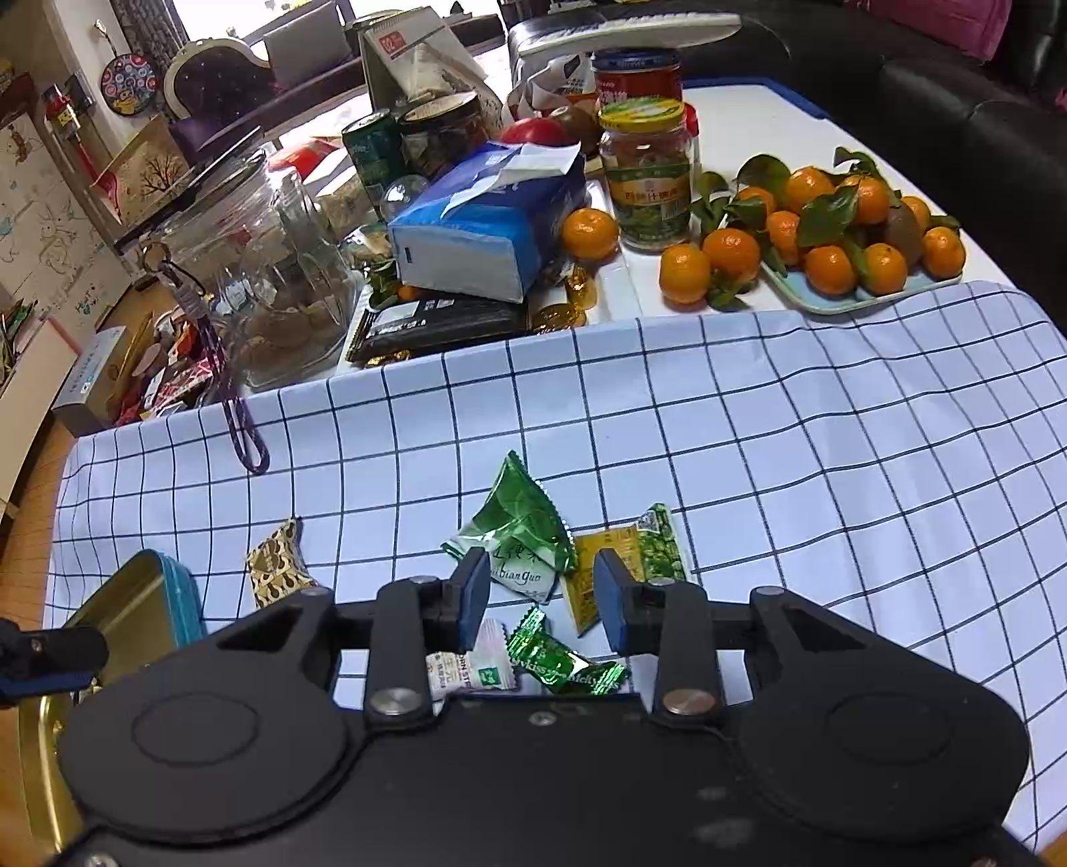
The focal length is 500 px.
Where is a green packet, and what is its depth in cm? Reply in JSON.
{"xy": [524, 537], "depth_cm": 23.3}
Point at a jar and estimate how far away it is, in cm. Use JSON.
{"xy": [646, 145], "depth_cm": 31.1}
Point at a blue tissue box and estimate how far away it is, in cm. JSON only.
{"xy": [491, 245], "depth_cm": 30.8}
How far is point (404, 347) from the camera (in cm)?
35.0
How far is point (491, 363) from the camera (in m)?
0.305
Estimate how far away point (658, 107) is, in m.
0.307
